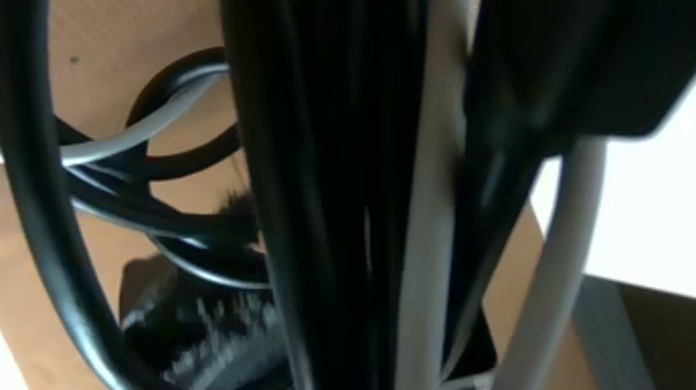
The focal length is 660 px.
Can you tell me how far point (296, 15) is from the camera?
72 millimetres

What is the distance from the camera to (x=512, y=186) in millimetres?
69

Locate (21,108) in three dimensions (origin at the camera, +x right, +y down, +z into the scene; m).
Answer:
(-0.037, -0.010, 0.078)

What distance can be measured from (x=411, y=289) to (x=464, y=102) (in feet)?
0.070

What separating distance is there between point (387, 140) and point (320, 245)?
14mm

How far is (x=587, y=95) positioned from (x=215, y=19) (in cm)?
30.4

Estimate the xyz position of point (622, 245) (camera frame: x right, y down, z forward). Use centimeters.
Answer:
(35.9, 6.6, 83.5)

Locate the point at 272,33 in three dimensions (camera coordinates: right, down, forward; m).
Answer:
(-0.008, -0.016, 0.069)

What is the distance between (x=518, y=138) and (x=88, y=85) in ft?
1.130

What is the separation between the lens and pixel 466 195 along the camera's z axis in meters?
0.073

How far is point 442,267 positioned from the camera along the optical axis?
0.236 feet

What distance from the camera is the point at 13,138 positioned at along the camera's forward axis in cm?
7.8

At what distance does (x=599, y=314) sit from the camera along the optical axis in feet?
7.295

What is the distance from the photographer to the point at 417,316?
7.1 cm

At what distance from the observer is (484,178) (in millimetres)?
71

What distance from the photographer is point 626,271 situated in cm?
86.1
